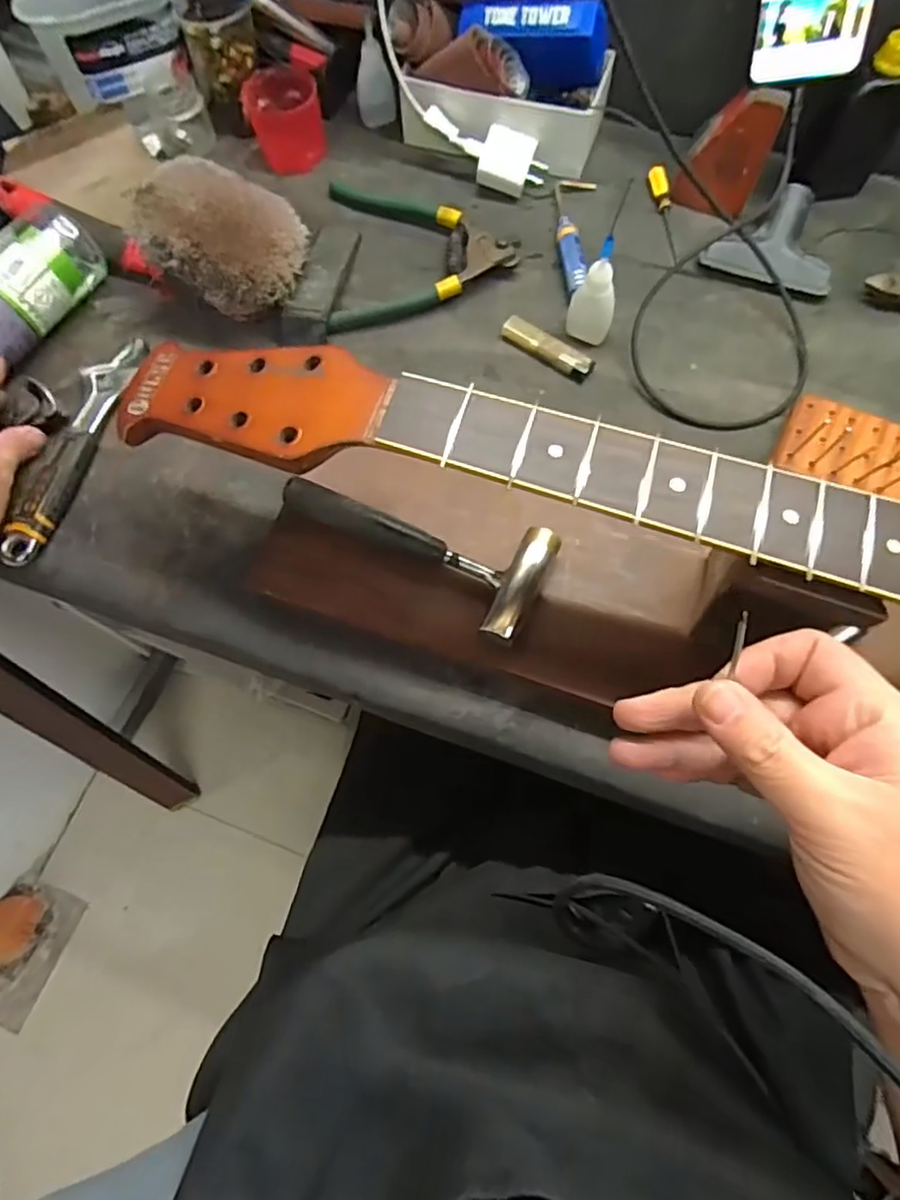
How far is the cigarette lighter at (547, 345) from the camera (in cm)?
49.2
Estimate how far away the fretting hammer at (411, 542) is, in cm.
40.3
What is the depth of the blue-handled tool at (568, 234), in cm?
53.1
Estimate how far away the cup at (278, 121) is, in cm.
57.6
